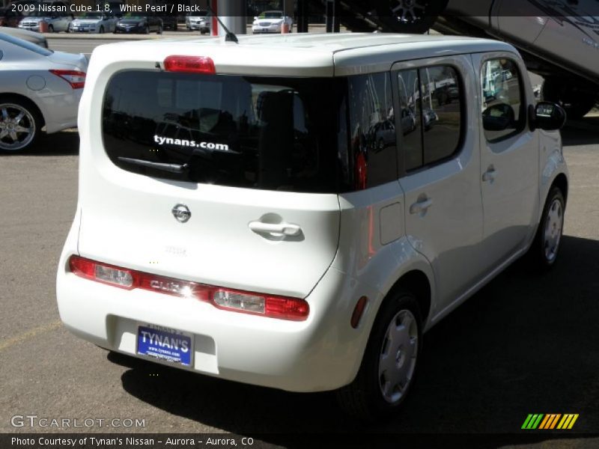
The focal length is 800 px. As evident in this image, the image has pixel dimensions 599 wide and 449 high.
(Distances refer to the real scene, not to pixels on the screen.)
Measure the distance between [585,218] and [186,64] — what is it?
207 inches

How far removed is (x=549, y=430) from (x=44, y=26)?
42565 millimetres

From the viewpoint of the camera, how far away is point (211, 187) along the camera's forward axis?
344 cm

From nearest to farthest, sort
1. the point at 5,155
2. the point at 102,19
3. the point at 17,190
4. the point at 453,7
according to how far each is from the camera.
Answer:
the point at 17,190 → the point at 5,155 → the point at 453,7 → the point at 102,19

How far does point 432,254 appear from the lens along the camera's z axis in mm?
3916

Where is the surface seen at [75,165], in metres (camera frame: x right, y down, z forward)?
(-2.72, -0.71, 9.66)

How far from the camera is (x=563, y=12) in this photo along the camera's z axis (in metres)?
12.8

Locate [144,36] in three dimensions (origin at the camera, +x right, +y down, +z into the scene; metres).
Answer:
(-8.14, -9.91, 41.91)

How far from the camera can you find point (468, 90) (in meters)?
4.39

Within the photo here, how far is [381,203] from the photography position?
347cm

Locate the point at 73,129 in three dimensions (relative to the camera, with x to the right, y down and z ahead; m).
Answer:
(-3.58, -1.50, 12.58)

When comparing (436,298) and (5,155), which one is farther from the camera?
(5,155)

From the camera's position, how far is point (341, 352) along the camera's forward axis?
10.8 feet

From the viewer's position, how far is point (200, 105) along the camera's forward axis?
347 cm

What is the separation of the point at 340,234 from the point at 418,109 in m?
0.97

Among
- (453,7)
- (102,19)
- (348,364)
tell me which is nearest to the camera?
(348,364)

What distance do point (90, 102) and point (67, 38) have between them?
118ft

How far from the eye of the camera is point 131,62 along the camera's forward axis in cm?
359

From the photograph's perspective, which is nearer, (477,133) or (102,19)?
(477,133)

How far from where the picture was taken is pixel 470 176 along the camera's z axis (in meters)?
4.34

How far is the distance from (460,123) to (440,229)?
687 mm

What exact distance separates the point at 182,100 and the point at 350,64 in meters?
0.76

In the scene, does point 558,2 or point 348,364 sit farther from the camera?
point 558,2
